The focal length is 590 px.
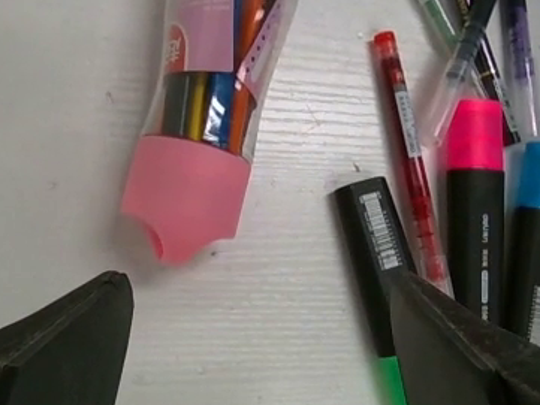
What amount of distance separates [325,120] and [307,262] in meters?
0.062

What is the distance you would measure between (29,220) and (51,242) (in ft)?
0.037

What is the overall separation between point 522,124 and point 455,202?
0.059m

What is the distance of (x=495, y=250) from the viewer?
256mm

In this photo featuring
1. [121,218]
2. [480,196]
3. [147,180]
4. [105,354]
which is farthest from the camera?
[480,196]

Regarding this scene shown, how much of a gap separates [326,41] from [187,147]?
97mm

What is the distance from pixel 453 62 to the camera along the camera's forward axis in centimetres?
26.2

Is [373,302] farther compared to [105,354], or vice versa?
[373,302]

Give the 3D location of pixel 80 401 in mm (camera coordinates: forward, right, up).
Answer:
(111, -36, -38)

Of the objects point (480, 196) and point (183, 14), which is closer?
point (183, 14)

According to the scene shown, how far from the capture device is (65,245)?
8.58 inches

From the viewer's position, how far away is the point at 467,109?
0.262 m

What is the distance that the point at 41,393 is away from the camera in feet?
0.305

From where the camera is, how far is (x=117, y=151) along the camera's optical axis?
0.228m

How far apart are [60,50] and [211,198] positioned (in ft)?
0.284

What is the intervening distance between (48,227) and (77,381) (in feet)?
0.394

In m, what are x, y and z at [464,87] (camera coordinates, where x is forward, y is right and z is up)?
(0.265, 0.088, 0.052)

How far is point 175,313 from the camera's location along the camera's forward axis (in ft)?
0.743

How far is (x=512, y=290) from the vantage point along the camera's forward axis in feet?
0.861

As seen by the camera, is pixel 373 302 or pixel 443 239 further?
pixel 443 239

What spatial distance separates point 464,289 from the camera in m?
0.254

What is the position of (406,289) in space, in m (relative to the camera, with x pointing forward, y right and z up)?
(0.130, 0.031, -0.019)

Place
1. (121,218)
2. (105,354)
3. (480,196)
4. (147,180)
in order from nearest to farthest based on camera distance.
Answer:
(105,354) < (147,180) < (121,218) < (480,196)
